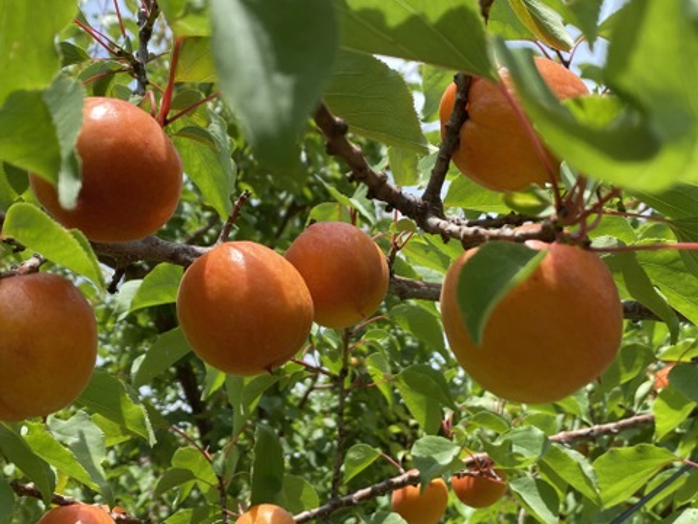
longest extent of the fruit stem seen at (170, 82) - 3.1 cm
the green leaf seen at (210, 163) depth - 49.2 cm
true width of the ripe apricot seen at (541, 328) - 4.7 cm
the ripe apricot seen at (541, 328) or the fruit stem seen at (170, 82) farther away - the fruit stem
